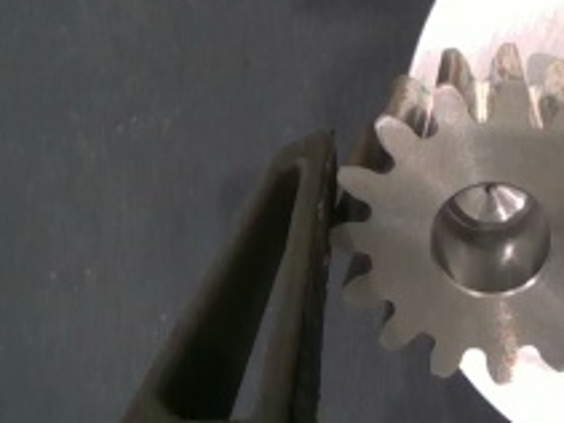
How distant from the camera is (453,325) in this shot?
11.7 centimetres

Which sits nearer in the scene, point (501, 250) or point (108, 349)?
point (501, 250)

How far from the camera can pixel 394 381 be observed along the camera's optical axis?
0.577ft

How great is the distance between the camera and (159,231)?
173mm

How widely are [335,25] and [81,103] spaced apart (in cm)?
5.0

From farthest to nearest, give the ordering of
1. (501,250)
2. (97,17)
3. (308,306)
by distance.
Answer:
(97,17) → (501,250) → (308,306)

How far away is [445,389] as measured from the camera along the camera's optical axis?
0.175 metres

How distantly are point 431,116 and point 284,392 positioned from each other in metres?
0.047

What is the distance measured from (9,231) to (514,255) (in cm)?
10.4

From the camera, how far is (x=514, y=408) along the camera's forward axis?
0.555ft

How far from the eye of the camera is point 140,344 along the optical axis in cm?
18.2

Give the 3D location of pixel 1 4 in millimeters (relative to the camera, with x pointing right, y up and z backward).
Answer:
(-49, 37, -163)

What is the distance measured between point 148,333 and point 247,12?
68 mm

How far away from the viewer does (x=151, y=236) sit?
174 millimetres

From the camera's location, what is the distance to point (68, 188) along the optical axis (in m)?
0.173

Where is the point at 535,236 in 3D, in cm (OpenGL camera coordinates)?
(3.5, -0.4, -11.5)

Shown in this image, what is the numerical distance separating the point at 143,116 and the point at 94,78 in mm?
11

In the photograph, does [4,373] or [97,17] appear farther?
[4,373]

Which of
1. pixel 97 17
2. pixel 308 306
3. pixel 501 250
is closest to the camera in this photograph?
pixel 308 306

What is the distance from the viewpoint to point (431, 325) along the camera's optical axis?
0.118 meters

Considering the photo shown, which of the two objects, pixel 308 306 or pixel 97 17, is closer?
pixel 308 306

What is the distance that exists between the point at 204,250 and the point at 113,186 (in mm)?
21

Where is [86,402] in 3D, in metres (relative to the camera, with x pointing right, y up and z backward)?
(-0.039, -0.040, -0.189)
